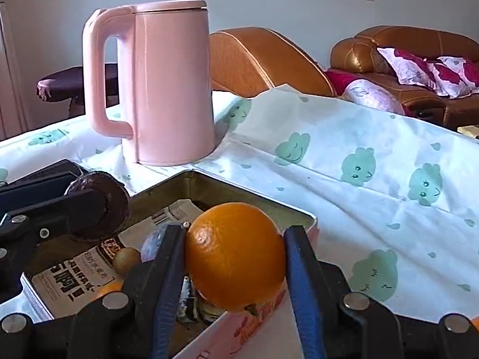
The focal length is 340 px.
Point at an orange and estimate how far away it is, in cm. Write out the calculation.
Position in the image: (232, 247)
Endpoints: (189, 275), (281, 236)
Size in the image = sqrt((281 - 189)^2 + (275 - 236)^2) = 100 px
Actual size ≈ 3.4 cm
Depth = focal length * actual size / size in the image = 340 * 3.4 / 100 = 11.6 cm
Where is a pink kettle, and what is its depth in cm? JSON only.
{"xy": [167, 126], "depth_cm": 44.4}
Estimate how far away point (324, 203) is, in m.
0.354
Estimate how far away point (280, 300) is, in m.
0.240
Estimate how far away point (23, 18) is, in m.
1.934
